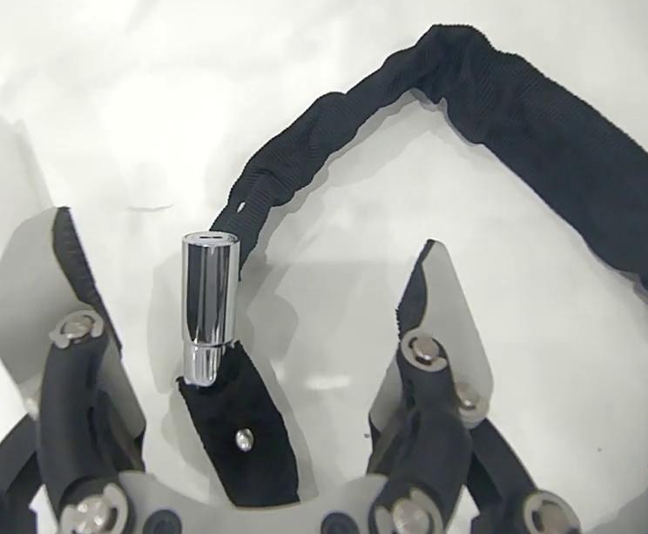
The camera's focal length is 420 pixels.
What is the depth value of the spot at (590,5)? 19.0 centimetres
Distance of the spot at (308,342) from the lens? 16.4 centimetres
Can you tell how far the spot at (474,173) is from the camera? 17.6 centimetres
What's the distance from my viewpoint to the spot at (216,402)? 14.1 centimetres
